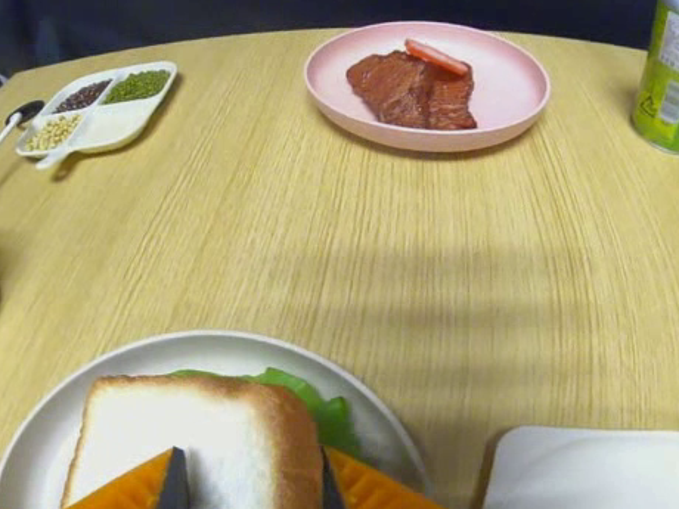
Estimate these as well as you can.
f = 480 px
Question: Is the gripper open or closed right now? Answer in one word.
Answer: Open

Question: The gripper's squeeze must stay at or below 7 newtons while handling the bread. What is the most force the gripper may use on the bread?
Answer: The gripper may use at most 7 newtons.

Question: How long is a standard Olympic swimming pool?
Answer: 50 meters

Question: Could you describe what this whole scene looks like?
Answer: A light wood-grain table holds a pale plate with bread and green leaves in front, and a pink plate with brown meat-like pieces and a reddish strip farther back. A white divided dish of beans or grains sits at the left, with a green can at the right edge and part of a white item at the lower right. Orange gripper fingers with dark tips reach in over the bread.

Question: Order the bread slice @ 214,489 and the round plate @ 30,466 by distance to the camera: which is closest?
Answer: The bread slice.

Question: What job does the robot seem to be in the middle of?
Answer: Making a sandwich

